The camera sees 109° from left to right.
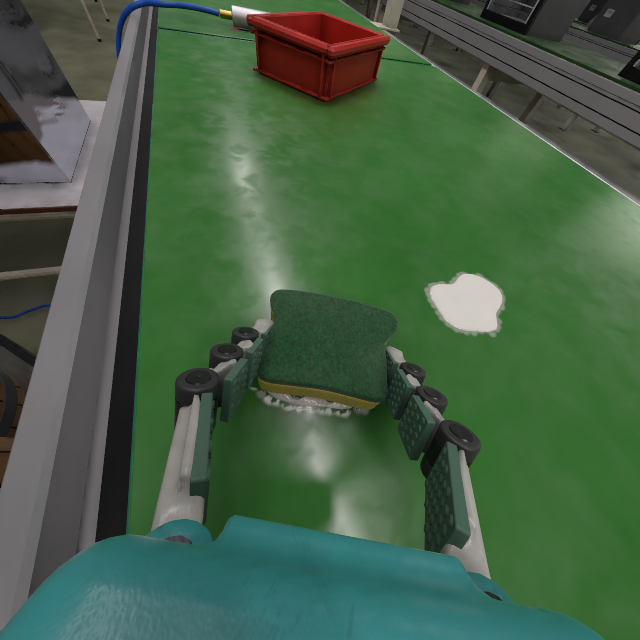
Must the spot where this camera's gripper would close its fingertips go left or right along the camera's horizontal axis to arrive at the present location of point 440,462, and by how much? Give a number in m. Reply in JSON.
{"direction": "right", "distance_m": 0.038}

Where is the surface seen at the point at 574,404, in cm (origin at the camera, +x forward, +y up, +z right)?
(18.3, -6.8, 20.6)

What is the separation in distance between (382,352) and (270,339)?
2.83 inches

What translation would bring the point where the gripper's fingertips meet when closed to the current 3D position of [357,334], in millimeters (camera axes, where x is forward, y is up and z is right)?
(1, 15, 20)

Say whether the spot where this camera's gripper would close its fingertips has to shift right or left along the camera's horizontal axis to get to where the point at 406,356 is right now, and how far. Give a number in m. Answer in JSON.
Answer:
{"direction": "right", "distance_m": 0.065}

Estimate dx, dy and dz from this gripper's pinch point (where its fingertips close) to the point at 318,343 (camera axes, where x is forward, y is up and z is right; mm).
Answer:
(-7, 10, -5)

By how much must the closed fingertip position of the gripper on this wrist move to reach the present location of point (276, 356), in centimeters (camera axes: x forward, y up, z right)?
(-1.4, 0.3, -3.0)

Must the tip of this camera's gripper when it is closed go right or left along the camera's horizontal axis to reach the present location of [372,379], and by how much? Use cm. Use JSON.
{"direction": "right", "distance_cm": 2.7}

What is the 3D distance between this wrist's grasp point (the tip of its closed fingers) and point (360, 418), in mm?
49

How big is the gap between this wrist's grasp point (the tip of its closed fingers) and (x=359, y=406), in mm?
39

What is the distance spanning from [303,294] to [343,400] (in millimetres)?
76

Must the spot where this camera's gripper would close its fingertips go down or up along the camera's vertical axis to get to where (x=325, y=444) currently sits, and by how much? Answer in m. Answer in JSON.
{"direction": "down", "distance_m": 0.054}

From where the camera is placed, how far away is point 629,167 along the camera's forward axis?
277.0 cm

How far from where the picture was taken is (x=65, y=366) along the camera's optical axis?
15.3cm

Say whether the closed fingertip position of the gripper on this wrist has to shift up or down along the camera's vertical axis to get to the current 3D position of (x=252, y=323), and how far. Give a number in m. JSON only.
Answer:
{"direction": "up", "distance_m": 0.022}

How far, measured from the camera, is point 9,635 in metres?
0.02

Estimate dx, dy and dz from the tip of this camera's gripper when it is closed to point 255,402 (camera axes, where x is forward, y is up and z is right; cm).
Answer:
(0.1, -3.0, -4.7)

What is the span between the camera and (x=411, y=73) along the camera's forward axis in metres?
0.62

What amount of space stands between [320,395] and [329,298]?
0.216 feet

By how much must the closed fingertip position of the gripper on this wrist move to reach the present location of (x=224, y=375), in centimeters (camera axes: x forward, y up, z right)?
(-5.0, 0.1, -4.5)
